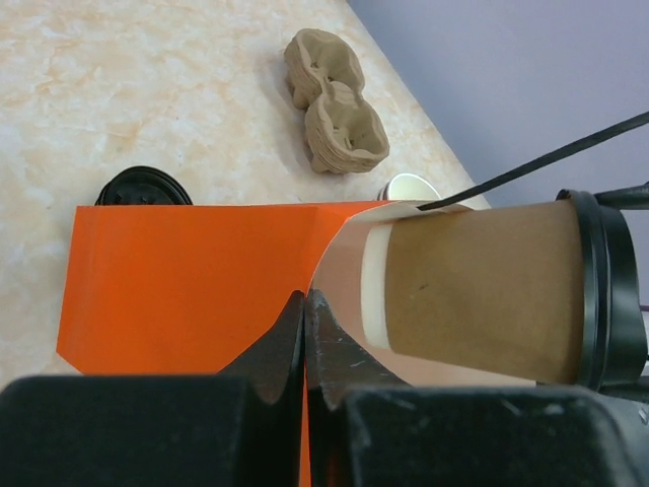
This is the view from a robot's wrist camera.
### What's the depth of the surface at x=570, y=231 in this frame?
Estimated at 167 millimeters.

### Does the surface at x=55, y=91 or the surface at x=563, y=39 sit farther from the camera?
Probably the surface at x=563, y=39.

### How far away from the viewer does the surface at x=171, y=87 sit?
Roughly 537 millimeters.

